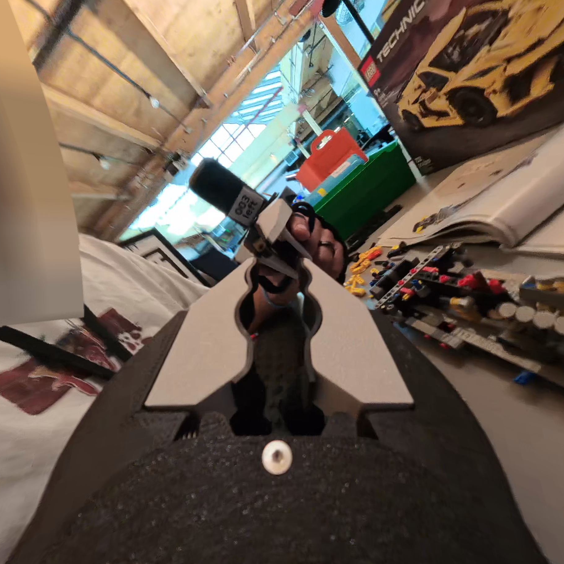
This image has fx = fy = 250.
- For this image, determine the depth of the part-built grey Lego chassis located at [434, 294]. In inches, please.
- 8.4 inches
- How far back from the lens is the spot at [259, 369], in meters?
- 0.340 meters
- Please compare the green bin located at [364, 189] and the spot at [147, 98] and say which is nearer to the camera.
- the green bin located at [364, 189]
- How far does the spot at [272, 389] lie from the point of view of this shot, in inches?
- 10.8 inches
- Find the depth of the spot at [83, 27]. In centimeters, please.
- 252.6 centimeters
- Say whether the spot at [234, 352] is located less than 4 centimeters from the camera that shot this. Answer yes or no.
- no
